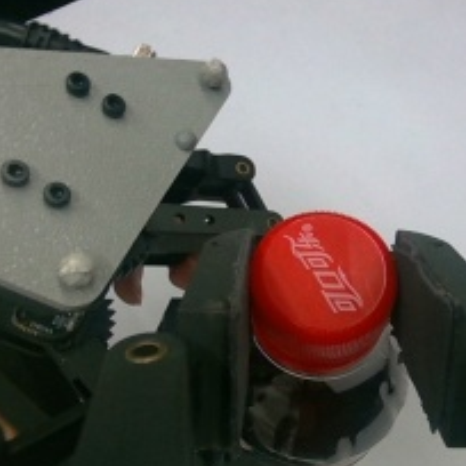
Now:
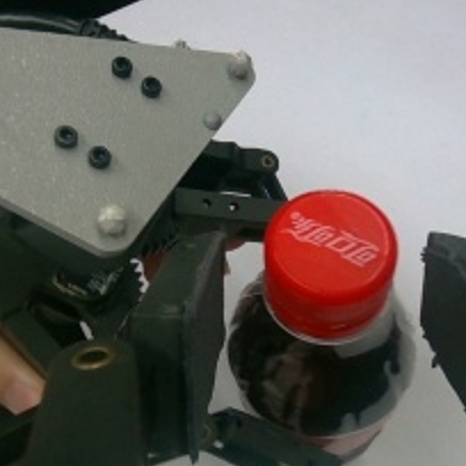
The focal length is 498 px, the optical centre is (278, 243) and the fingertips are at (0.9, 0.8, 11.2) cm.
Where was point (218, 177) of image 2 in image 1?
[189, 187]
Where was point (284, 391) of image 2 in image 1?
[276, 421]
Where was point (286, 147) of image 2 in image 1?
[255, 144]
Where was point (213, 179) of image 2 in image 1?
[184, 189]
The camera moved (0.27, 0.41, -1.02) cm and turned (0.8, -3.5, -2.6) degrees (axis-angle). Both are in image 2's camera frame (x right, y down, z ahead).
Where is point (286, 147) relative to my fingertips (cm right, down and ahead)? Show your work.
Match in image 1: (255, 144)
Lens distortion: small
With the camera's turn undone = (255, 144) rotated by (-0.8, 3.5, 2.6) degrees = (290, 151)
Parallax in x = 290 - 286 = 4 px, too small to triangulate
Estimated depth: about 36.7 cm
Right of the camera = (x - centre x) * depth / focal length = (286 - 278) * 36.7 / 498 = 0.6 cm
Down from the camera = (y - centre y) * depth / focal length = (147 - 243) * 36.7 / 498 = -7.1 cm
Offset = (right, down, depth) - fingertips = (0.6, -7.1, 36.7) - (0.9, 0.8, 11.2) = (-0.3, -7.9, 25.5) cm
Would the fingertips close on that exact spot? no
